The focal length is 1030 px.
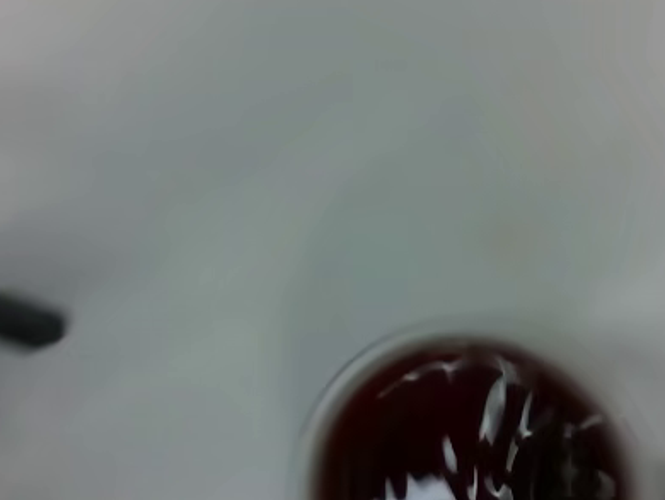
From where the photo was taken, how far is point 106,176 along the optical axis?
0.344 meters

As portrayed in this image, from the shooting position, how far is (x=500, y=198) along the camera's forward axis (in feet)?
1.067

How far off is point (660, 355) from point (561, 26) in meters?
0.110

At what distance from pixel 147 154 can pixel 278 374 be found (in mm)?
86

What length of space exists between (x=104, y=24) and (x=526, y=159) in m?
0.149

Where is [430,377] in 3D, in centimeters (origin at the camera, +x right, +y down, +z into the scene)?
(2.4, 3.2, 25.3)

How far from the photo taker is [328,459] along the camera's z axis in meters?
0.234

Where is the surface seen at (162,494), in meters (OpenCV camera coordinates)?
(-0.052, 0.075, 0.320)

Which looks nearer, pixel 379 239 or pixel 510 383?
pixel 510 383

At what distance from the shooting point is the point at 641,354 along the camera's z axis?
310 mm

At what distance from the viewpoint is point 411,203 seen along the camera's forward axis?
32.9 centimetres

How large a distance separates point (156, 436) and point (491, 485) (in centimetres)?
11.6

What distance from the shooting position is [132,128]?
346 mm

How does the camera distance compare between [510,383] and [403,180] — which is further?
[403,180]

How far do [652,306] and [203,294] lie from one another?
0.458 ft

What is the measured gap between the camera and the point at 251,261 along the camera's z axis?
0.331 meters

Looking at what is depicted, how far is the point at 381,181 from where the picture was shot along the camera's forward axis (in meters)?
0.331

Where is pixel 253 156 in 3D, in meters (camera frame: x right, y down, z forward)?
(-0.026, -0.031, 0.339)

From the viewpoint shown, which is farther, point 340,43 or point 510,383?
point 340,43

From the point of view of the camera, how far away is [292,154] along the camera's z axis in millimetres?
337

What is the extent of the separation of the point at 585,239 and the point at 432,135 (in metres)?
0.059
